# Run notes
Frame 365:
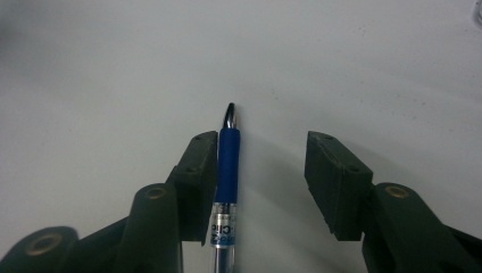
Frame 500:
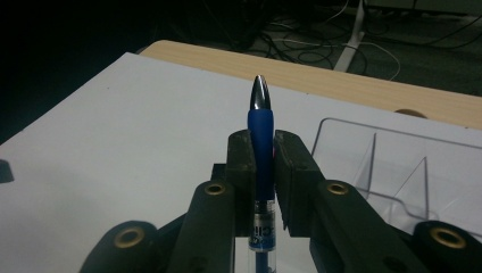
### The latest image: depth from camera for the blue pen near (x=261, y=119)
Maybe 98 millimetres.

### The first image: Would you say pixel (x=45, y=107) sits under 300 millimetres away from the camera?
Yep.

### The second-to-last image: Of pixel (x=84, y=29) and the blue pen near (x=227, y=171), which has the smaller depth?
That's the blue pen near (x=227, y=171).

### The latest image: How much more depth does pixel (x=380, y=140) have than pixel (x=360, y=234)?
Around 154 millimetres deeper.

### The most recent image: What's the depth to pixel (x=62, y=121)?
That's 413 millimetres.

